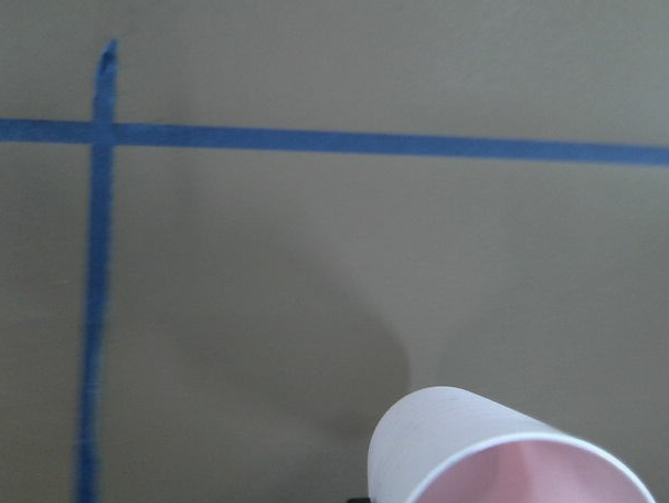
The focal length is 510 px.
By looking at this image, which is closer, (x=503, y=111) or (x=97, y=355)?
(x=97, y=355)

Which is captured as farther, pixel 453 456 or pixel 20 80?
pixel 20 80

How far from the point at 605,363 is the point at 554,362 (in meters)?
0.028

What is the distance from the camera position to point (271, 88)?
238 mm

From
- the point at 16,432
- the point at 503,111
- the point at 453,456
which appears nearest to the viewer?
the point at 453,456

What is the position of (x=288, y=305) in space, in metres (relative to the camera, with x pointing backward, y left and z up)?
(-0.238, 0.021, -0.025)

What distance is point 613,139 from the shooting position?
0.261 m

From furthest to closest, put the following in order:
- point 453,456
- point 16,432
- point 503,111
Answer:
point 503,111 > point 16,432 > point 453,456

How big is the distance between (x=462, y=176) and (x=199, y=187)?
12.5 centimetres

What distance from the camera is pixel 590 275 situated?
259 mm

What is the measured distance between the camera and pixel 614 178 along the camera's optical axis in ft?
0.856

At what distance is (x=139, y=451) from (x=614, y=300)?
0.790ft

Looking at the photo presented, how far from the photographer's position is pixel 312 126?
0.241 m

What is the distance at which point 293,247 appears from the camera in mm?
239

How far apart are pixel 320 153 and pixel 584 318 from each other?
6.15 inches

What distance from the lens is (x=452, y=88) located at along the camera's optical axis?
0.250m

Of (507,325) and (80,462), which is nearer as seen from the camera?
(80,462)

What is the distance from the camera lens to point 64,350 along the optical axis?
22.6 centimetres

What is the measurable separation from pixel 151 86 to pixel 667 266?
0.270 metres

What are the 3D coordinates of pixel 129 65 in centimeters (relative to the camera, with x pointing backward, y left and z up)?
(-23.0, 9.1, 8.3)

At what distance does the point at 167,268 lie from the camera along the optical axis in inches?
9.11

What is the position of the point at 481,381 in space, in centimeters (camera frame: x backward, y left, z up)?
(-25.1, -7.2, -6.4)

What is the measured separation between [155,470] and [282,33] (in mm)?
207
